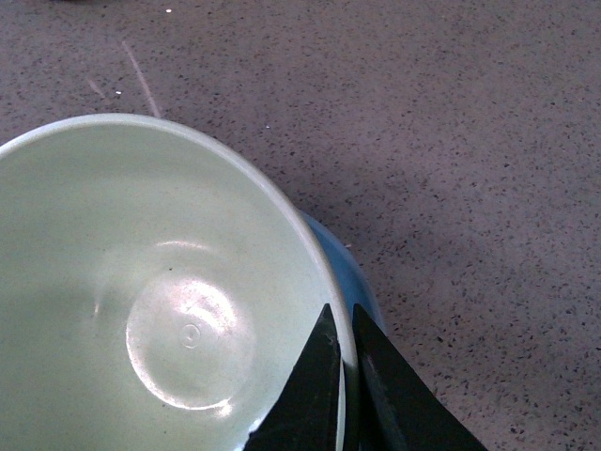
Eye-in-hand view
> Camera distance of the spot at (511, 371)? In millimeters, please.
181 mm
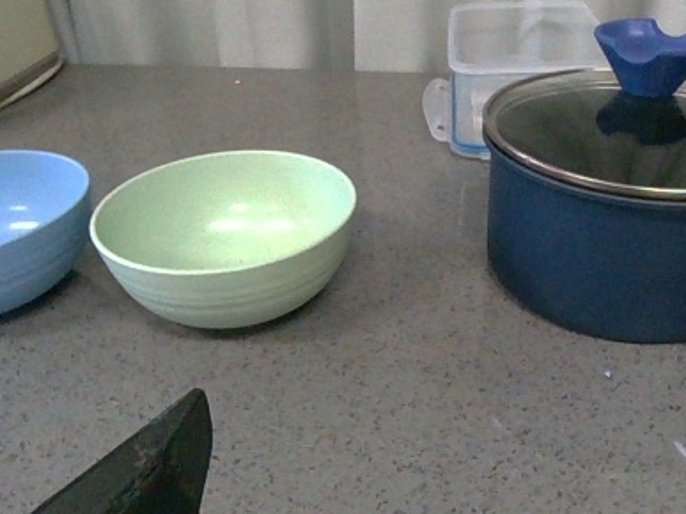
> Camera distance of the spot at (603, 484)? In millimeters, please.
269 mm
